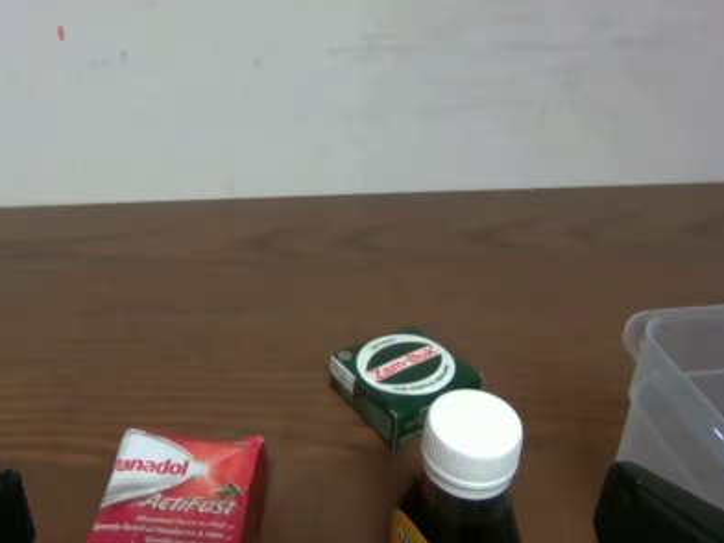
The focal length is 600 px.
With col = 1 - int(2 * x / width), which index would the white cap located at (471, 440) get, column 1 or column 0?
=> column 0
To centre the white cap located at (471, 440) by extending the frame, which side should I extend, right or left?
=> right
